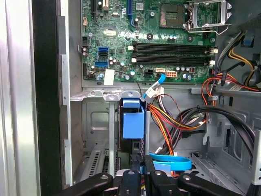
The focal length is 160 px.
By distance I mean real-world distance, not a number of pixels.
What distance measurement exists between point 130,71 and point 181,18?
13.4 centimetres

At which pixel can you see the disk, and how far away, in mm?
(134, 122), 161 mm

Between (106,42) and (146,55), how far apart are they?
75 millimetres

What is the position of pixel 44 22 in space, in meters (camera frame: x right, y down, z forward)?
(-0.070, -0.063, 0.130)

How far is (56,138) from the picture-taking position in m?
0.141

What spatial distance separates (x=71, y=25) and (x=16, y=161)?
0.606ft

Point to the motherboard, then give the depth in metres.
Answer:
(150, 37), 0.290 metres

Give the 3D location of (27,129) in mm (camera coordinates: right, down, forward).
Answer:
(-88, 25, 137)

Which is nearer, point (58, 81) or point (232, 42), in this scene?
point (58, 81)

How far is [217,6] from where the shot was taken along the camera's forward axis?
28.6cm

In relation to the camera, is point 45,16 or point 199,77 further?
point 199,77

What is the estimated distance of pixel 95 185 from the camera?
96mm

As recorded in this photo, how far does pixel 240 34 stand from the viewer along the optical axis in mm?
288

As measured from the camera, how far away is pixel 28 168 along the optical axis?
0.141m

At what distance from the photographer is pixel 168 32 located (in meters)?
0.292

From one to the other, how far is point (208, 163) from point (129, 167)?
0.206 metres

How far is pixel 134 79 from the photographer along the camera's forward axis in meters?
0.297

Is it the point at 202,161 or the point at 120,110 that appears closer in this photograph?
the point at 120,110

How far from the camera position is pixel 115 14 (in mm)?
281
